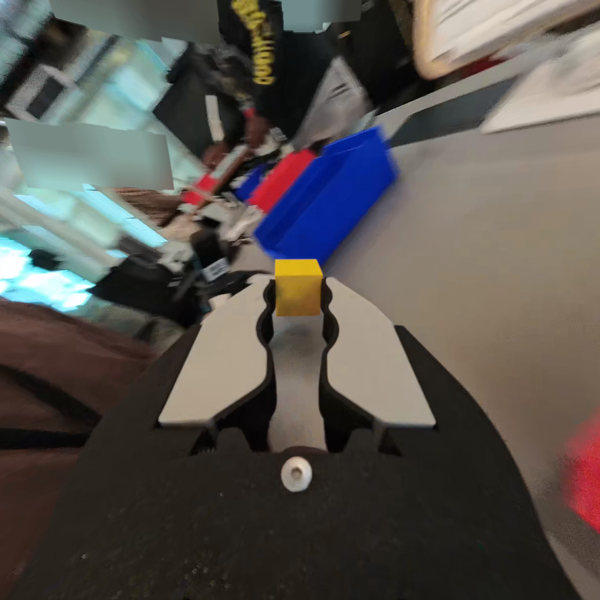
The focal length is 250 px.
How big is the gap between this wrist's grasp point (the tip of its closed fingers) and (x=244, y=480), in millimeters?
105

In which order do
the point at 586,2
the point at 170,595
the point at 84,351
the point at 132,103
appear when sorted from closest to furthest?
the point at 170,595 → the point at 586,2 → the point at 84,351 → the point at 132,103

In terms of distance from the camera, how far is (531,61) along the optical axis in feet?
1.38

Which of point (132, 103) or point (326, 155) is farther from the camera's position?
point (132, 103)

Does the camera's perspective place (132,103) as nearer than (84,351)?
No

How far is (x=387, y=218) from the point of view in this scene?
451mm

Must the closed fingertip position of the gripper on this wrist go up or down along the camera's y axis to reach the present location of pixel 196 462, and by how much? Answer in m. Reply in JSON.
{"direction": "down", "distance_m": 0.043}

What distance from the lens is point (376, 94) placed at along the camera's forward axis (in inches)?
66.55

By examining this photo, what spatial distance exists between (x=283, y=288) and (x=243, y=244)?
1038mm

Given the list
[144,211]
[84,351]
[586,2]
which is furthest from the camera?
[144,211]

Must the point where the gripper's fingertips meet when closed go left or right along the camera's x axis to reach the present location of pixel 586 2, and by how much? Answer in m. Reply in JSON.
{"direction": "right", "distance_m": 0.251}

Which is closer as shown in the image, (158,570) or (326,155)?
(158,570)

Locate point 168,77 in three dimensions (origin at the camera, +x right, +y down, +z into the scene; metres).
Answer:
(-1.530, -2.583, 2.924)

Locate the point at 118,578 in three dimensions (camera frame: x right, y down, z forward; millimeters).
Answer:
(-27, 41, 37)

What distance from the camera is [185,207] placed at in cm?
217.1

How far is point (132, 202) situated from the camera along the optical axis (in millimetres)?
1966

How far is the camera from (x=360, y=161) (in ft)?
1.48

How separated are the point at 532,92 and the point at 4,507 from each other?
0.76 m

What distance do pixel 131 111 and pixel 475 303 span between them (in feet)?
18.55

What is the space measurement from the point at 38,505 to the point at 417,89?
1942mm

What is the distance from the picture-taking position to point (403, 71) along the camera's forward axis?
1439mm

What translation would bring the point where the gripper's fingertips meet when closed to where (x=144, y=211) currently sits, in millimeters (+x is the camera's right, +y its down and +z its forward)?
(-1257, -703, 1890)

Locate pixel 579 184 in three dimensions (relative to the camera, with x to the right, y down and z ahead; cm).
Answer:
(28.4, -11.8, 25.6)

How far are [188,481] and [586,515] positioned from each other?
0.595 feet

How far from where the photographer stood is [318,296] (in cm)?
13.7

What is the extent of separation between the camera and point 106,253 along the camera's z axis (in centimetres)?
451.2

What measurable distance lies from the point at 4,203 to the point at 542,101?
19.335 ft
